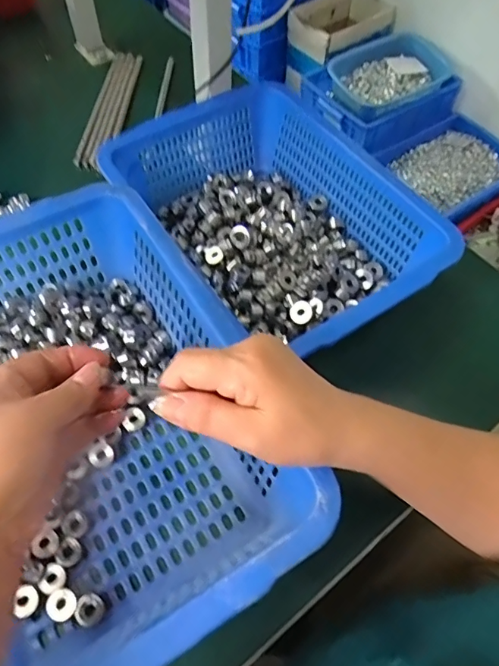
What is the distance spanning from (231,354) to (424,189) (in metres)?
1.478

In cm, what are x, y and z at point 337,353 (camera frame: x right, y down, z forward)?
(9.7, 2.2, 54.2)

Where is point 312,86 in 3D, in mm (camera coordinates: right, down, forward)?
(206, -804, 1590)

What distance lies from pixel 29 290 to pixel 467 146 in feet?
5.547

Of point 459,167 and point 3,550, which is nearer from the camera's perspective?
point 3,550

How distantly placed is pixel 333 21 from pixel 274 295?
6.291 feet

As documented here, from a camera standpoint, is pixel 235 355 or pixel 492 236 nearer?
pixel 235 355

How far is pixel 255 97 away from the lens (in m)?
0.555

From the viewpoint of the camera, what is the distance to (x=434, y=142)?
1.711m

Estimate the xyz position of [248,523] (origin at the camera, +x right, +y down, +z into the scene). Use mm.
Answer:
(-1, 153, 393)

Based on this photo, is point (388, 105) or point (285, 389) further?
point (388, 105)

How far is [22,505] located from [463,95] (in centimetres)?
223.4

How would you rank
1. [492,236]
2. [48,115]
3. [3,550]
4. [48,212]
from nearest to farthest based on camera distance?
1. [3,550]
2. [48,212]
3. [48,115]
4. [492,236]

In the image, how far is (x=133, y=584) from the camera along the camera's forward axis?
1.226ft

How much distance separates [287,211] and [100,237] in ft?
0.628

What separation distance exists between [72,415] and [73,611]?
0.579 ft

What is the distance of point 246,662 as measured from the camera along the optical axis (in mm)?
369

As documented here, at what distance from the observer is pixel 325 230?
533mm

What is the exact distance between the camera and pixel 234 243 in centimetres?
47.8

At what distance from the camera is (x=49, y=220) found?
1.429 feet

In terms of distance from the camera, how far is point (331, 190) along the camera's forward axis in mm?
539

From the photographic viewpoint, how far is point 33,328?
1.412 ft

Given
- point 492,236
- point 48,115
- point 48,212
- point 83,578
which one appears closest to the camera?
point 83,578
